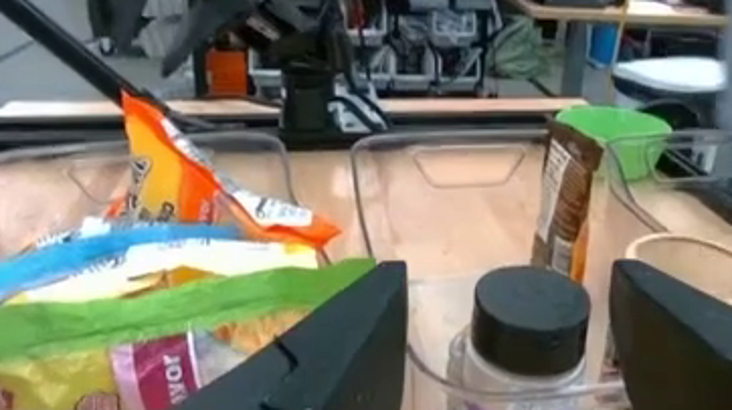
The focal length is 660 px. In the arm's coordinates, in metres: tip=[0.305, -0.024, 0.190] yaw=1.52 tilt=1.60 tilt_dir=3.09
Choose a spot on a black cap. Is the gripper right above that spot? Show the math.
Black cap: at (532, 303)
Where the gripper would land: below the picture
Error right in the picture ≈ 0.024 m
Error up in the picture ≈ 0.118 m
Picture right, in the arm's axes = (cos(yaw), sin(yaw)) = (cos(1.52), sin(1.52)) = (0.051, 0.999)
Picture up, in the arm's axes = (-sin(yaw), cos(yaw)) = (-0.999, 0.051)
Move = error right · picture right + error up · picture up = 0.024 · (0.051, 0.999) + 0.118 · (-0.999, 0.051) = (-0.117, 0.030) m
Goal = tip + move = (0.305, -0.024) + (-0.117, 0.030) = (0.188, 0.006) m
Distance to move = √((-0.117)² + 0.030²) = 0.121 m
Lined up (within 0.02 m)? 0.121 ≥ 0.02, so no
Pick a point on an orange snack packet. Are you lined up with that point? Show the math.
Orange snack packet: at (183, 192)
Where the gripper would land: below the picture
Error right in the picture ≈ -0.135 m
Error up in the picture ≈ 0.196 m
Picture right, in the arm's axes = (cos(yaw), sin(yaw)) = (cos(1.52), sin(1.52)) = (0.051, 0.999)
Picture up, in the arm's axes = (-sin(yaw), cos(yaw)) = (-0.999, 0.051)
Move = error right · picture right + error up · picture up = -0.135 · (0.051, 0.999) + 0.196 · (-0.999, 0.051) = (-0.203, -0.125) m
Goal = tip + move = (0.305, -0.024) + (-0.203, -0.125) = (0.102, -0.149) m
Distance to move = √((-0.203)² + (-0.125)²) = 0.238 m
Lined up (within 0.02 m)? 0.238 ≥ 0.02, so no
